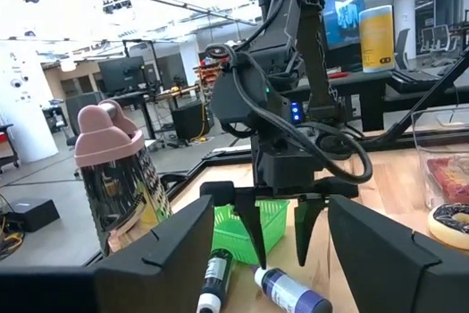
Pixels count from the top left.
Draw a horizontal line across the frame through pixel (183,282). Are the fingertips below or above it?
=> Above.
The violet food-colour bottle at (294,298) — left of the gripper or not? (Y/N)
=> N
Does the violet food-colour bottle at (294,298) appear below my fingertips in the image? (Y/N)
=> Y.
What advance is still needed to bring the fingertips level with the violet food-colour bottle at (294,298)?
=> 0.134 m forward.
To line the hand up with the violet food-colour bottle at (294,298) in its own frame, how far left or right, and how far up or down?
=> 0.039 m right; 0.186 m down.
